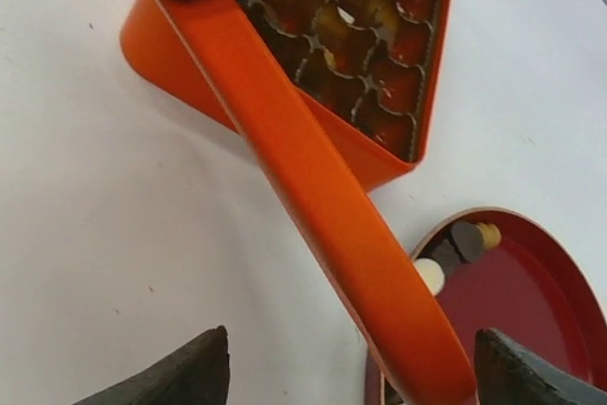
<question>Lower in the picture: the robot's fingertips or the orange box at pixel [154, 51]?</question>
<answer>The robot's fingertips are lower in the picture.</answer>
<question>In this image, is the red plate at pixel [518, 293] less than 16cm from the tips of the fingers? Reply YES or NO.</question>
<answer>NO</answer>
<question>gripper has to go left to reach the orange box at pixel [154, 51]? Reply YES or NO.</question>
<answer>YES</answer>
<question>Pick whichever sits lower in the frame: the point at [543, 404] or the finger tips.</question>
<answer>In the frame, the point at [543, 404] appears lower than the finger tips.</answer>
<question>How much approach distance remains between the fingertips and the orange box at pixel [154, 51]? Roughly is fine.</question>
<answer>19cm along the approach axis.</answer>
